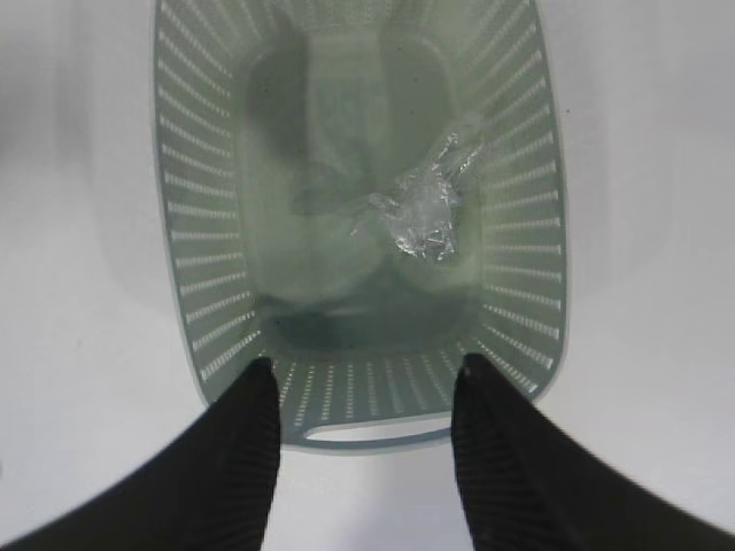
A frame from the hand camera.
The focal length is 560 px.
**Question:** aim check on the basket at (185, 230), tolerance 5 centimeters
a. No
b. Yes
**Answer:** a. No

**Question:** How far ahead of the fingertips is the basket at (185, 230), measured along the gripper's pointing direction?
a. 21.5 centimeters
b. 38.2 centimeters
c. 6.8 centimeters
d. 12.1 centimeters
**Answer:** d. 12.1 centimeters

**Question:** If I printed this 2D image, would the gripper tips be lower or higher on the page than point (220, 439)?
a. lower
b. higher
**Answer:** b. higher

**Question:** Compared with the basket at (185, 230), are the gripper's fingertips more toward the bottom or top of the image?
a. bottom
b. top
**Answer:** a. bottom

